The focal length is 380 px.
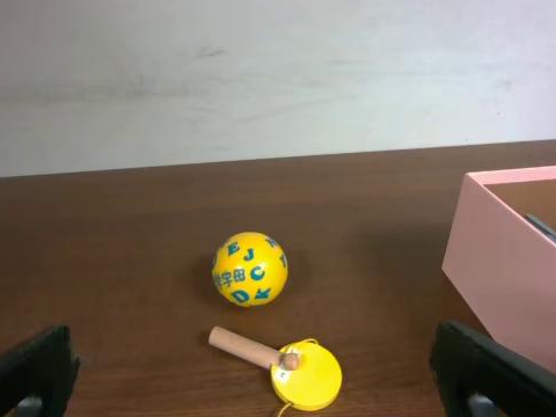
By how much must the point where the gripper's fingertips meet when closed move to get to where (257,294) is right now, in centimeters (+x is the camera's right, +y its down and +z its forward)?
(-1.1, 3.7, 21.4)

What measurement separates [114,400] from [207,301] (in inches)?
4.38

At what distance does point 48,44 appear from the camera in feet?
1.69

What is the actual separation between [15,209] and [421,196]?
0.56m

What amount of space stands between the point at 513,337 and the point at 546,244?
7.9cm

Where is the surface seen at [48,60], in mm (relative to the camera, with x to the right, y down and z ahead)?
(-335, -215, 526)

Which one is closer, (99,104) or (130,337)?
(130,337)

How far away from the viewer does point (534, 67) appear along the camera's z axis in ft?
1.97

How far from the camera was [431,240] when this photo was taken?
41.8 centimetres

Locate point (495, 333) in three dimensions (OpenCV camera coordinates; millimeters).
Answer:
(167, 96, 298)

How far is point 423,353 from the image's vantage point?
0.29 meters

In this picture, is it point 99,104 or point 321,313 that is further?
point 99,104

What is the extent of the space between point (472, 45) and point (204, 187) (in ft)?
1.48

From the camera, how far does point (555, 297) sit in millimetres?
235

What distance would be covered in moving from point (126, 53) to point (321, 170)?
0.33 meters

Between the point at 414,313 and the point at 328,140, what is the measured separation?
36.5 cm

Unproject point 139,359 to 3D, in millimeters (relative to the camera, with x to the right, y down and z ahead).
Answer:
(-109, 119, 288)

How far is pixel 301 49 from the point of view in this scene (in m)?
0.55

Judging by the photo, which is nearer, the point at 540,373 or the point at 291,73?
the point at 540,373

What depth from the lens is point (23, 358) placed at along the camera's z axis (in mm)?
72

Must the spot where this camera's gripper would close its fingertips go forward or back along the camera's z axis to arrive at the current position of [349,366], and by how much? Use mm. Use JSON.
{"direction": "forward", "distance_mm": 187}

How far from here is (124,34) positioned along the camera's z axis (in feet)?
1.70

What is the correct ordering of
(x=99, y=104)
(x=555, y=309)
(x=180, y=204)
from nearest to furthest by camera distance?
(x=555, y=309) < (x=180, y=204) < (x=99, y=104)

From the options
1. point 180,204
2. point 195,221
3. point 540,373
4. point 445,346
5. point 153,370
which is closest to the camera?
point 540,373

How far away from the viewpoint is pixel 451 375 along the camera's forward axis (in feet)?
0.29

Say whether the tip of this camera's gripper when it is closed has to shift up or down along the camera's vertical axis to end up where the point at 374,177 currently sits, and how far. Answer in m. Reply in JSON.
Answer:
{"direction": "up", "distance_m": 0.079}

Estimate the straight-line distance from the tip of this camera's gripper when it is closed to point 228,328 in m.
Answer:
0.23
